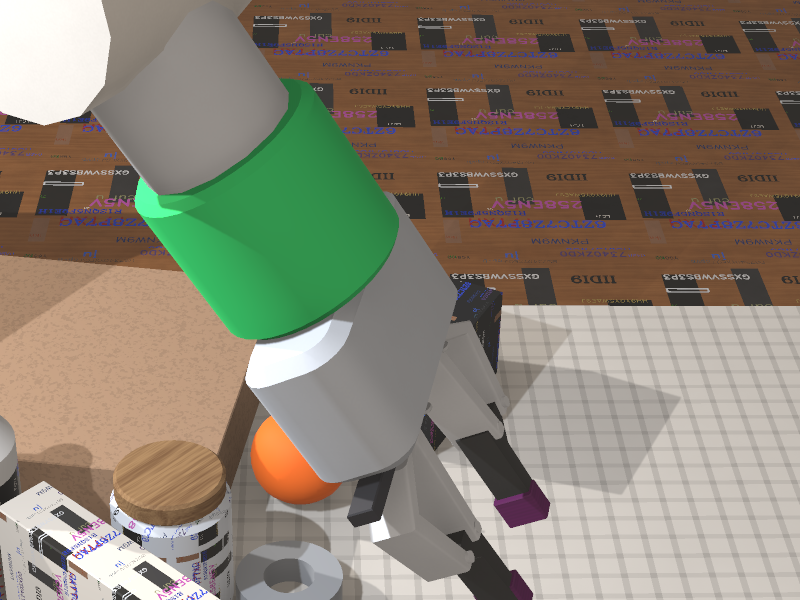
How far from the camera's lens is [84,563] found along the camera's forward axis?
0.958 meters

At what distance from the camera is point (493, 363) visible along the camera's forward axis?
4.191ft

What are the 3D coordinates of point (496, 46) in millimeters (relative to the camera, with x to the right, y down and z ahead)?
(186, -490, 3342)

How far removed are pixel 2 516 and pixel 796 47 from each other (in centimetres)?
266.1

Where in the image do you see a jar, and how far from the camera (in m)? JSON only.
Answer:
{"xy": [178, 510], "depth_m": 0.996}

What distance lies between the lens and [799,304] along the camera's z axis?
2586mm

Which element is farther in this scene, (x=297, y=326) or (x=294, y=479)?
(x=294, y=479)

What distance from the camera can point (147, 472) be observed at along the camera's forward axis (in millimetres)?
1021

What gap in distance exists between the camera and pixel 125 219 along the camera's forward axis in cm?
274.0

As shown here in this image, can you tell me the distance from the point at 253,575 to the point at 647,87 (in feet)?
7.482

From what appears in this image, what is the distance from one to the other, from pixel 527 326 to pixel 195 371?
290 millimetres

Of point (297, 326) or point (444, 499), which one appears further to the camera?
point (444, 499)

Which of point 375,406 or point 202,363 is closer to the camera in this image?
point 375,406

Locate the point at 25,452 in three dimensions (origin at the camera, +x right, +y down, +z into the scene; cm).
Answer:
(-23.9, 9.7, 110.4)

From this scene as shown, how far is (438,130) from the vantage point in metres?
3.034

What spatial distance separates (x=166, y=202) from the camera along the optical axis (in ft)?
1.837

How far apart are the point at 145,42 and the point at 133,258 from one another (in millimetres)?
2145

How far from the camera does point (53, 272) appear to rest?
1288 millimetres
